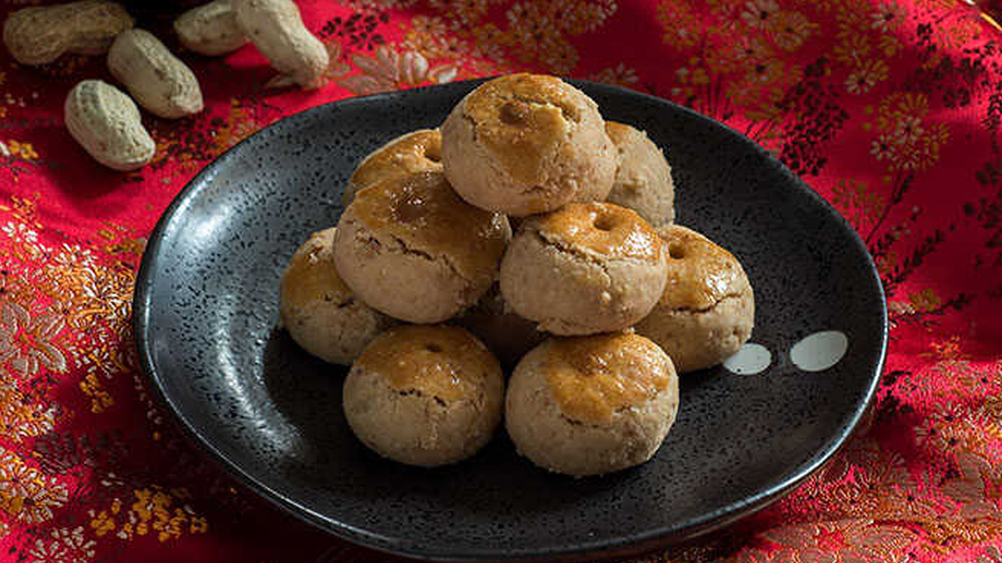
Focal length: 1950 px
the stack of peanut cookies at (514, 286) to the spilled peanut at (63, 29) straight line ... 191 mm
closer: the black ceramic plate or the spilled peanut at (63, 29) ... the black ceramic plate
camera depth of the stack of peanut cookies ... 419 mm
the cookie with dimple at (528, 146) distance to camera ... 416 mm
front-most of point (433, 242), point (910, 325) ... point (433, 242)
